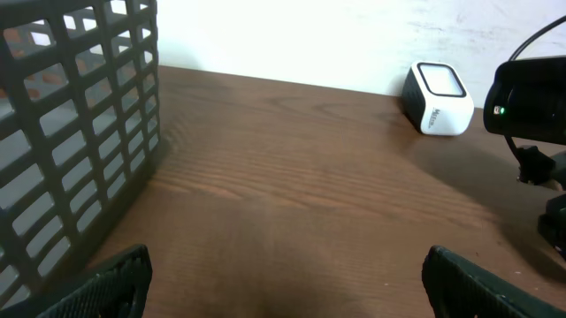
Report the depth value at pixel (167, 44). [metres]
It's about 0.583 metres away.

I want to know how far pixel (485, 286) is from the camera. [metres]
Approximately 0.067 metres.

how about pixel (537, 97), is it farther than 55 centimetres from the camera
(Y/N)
N

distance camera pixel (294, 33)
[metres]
Pixel (294, 33) sits about 0.548 metres away.

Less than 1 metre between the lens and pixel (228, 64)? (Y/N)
Y

